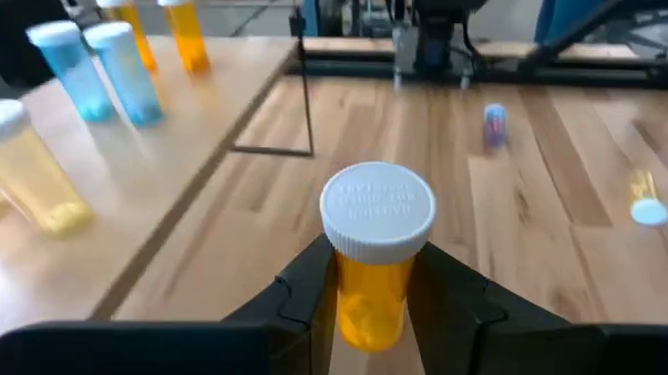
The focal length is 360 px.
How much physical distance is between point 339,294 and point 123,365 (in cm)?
6.9

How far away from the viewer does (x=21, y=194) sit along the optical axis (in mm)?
165

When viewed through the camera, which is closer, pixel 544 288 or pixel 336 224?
pixel 336 224

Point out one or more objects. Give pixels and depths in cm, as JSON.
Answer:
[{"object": "amber-orange white-capped pill bottle", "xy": [374, 264], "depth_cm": 8.0}]

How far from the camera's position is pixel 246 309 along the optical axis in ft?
0.21

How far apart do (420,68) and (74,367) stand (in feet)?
2.00

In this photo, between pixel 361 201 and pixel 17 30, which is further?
pixel 17 30

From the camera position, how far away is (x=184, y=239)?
1.215ft

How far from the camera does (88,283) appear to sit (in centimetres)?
15.7

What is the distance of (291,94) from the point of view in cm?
59.5

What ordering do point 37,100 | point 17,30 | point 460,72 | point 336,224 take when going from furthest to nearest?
point 17,30
point 460,72
point 37,100
point 336,224

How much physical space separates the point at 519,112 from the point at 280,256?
1.305 feet

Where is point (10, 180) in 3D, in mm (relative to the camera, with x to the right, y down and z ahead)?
(-141, -3, 159)

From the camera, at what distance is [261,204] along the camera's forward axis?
1.317 feet

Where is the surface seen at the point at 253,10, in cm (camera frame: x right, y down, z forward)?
(-78.4, -172.2, 349.8)

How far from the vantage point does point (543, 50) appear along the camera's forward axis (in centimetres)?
53.3

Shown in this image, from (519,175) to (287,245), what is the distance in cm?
27.5

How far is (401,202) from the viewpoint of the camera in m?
0.08
